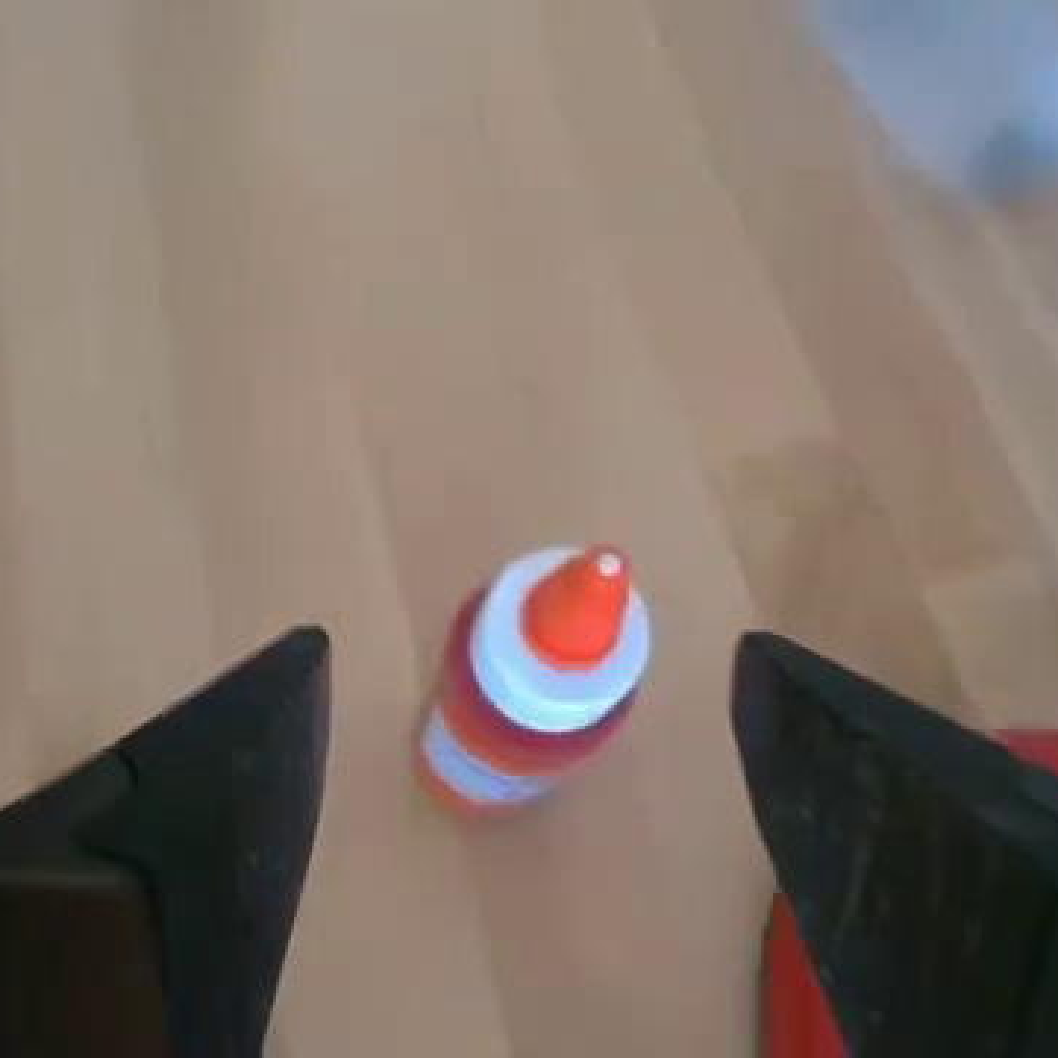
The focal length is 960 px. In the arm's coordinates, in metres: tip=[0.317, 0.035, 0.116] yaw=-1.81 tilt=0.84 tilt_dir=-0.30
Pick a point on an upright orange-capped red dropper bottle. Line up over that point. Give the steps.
Upright orange-capped red dropper bottle: pixel (530, 686)
Where the gripper would land: (452, 852)
Gap right in the image ~ 0.006 m
Gap up in the image ~ 0.013 m
Image right, in the arm's axes = (cos(yaw), sin(yaw)) = (cos(-1.81), sin(-1.81)) = (-0.237, -0.972)
Image up, in the arm's axes = (-sin(yaw), cos(yaw)) = (0.972, -0.237)
Move = gap right * image right + gap up * image up = 0.006 * (-0.237, -0.972) + 0.013 * (0.972, -0.237) = (0.011, -0.009) m
Goal = tip + move = (0.317, 0.035) + (0.011, -0.009) = (0.328, 0.026) m
Length of the move = sqrt(0.011**2 + (-0.009)**2) = 0.014 m
Already lined up (within 0.02 m)? 0.014 < 0.02, so yes
